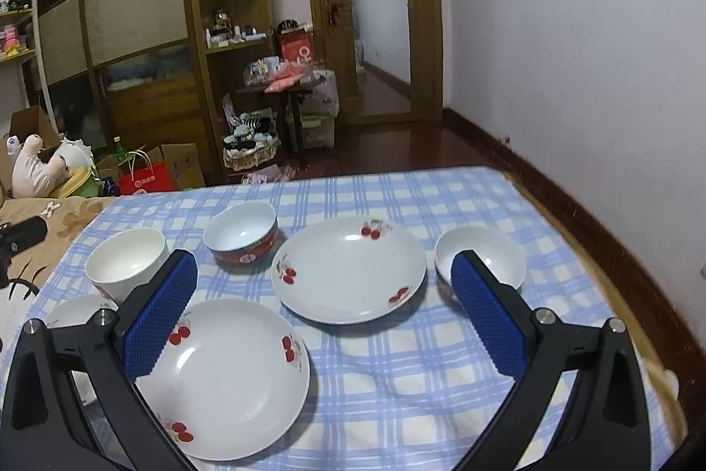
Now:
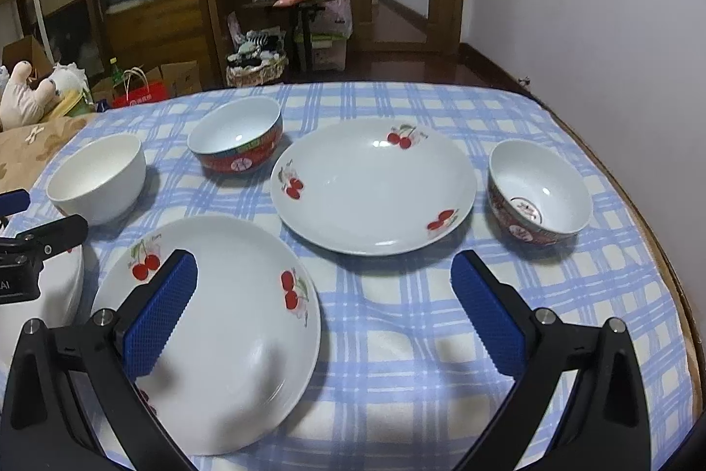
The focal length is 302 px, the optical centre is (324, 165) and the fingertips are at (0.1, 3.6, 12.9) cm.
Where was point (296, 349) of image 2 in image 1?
[292, 388]
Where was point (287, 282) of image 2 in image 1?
[286, 344]
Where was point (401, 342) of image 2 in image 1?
[368, 381]
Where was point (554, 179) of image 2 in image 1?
[495, 250]
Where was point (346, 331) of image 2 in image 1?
[328, 375]
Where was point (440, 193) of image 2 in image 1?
[398, 273]
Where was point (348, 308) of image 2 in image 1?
[329, 359]
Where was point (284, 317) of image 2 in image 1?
[283, 367]
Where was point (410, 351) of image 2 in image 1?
[374, 386]
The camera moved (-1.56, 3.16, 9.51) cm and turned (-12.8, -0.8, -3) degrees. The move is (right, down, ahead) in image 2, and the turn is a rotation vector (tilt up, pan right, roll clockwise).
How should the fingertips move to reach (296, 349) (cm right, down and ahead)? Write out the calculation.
Match in image 1: (292, 388)
Lens distortion: too large to triangulate
Depth by eye ≈ 16.3 cm
Right of the camera ≈ -1.7 cm
Down from the camera ≈ 11.6 cm
From the fingertips = (right, down, depth) - fingertips = (-1.7, 11.6, 16.3) - (0.1, 3.6, 12.9) = (-1.8, 8.0, 3.4) cm
Would the fingertips close on that exact spot? no
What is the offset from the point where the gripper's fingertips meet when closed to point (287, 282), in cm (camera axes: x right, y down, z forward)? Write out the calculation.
Match in image 1: (286, 344)
Lens distortion: too large to triangulate
Depth by eye ≈ 20.0 cm
Right of the camera ≈ -2.7 cm
Down from the camera ≈ 8.3 cm
From the fingertips = (right, down, depth) - fingertips = (-2.7, 8.3, 20.0) - (0.1, 3.6, 12.9) = (-2.8, 4.7, 7.1) cm
Would the fingertips close on that exact spot? no
